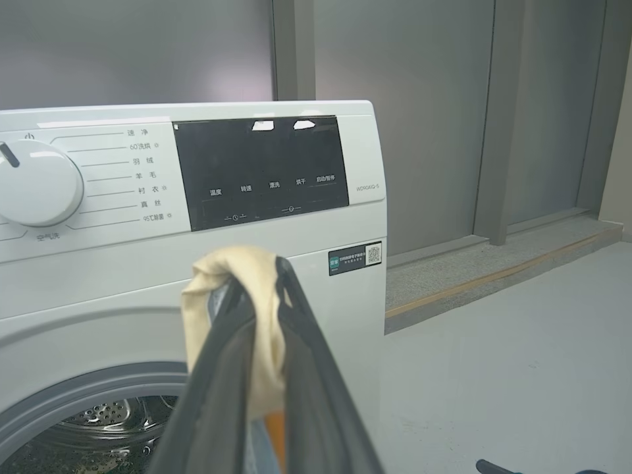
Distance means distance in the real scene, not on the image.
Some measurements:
As the crow flies, the point at [25, 321] to the point at [172, 343] is 4.2 in.
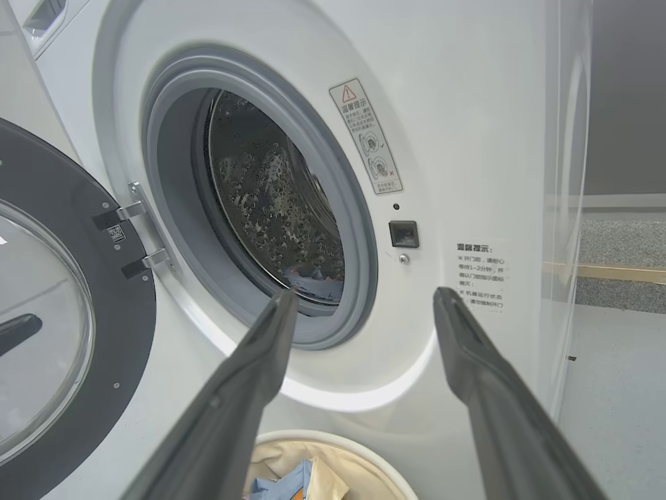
As the crow flies, the point at [651, 423] to the point at [178, 255] is 31.9 in.
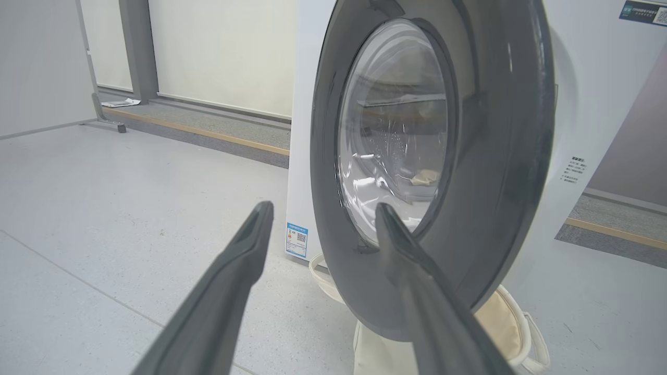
As the crow flies, the point at [145, 154] to the point at [78, 95] is 24.4 in.
